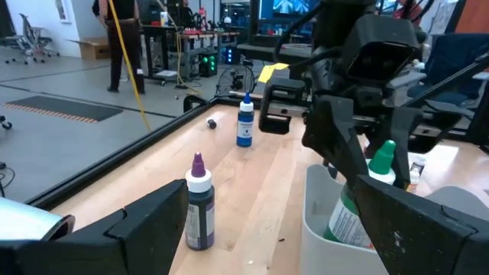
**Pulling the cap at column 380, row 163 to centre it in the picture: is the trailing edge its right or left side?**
Right.

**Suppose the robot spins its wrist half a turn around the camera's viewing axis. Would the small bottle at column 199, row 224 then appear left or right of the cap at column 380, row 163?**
Right.

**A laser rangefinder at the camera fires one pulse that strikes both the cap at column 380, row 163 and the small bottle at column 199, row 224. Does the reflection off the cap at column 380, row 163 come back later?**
No.

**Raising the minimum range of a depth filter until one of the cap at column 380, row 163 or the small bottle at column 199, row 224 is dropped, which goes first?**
The cap.

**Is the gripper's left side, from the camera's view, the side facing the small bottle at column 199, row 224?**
Yes.

